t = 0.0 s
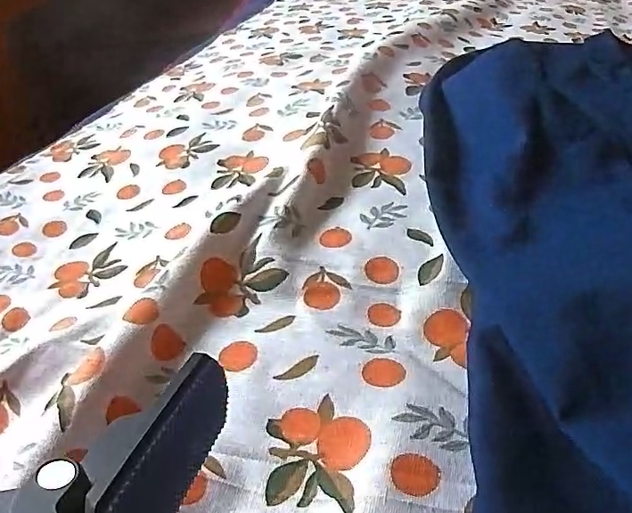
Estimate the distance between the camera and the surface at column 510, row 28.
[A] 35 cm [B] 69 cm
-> B
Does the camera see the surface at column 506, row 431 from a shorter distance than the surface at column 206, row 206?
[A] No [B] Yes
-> B
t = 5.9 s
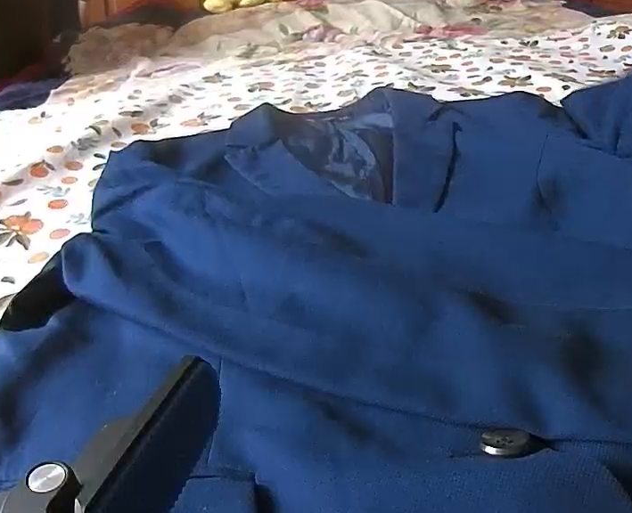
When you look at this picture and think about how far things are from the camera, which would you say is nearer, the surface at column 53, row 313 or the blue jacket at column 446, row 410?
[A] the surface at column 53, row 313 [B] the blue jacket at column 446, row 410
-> B
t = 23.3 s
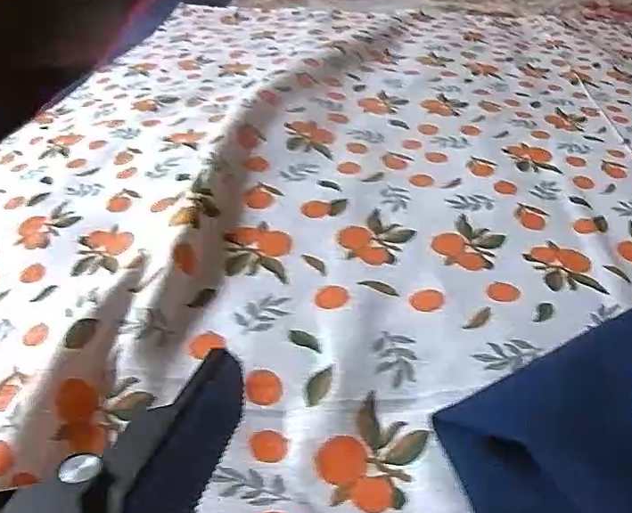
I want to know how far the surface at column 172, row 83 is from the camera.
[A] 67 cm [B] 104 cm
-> A
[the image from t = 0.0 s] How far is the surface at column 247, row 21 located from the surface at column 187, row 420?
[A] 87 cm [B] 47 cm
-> A
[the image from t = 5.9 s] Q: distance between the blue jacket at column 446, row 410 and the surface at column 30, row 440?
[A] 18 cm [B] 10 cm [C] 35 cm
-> A
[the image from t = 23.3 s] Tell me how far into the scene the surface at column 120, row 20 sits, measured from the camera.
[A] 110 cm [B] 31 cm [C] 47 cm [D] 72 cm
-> A
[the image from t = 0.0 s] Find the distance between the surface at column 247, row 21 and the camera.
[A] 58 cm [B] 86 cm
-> B
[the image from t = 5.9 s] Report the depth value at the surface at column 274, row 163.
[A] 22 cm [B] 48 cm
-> B
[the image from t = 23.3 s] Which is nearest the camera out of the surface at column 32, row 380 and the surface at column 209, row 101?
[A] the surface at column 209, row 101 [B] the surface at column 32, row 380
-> B
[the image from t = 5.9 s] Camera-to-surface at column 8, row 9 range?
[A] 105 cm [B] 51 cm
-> A
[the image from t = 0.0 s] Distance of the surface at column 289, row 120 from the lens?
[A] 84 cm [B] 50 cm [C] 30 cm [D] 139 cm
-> B
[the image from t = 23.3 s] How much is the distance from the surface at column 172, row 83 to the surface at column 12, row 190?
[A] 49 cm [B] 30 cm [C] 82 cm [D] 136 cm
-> B
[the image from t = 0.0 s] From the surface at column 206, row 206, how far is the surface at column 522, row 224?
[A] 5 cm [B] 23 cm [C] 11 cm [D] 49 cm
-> B
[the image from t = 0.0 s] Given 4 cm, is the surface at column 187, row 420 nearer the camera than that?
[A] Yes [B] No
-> B
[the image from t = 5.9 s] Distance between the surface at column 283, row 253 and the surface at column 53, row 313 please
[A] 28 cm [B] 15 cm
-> B
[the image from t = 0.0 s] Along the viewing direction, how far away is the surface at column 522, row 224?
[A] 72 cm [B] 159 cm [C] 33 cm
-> C
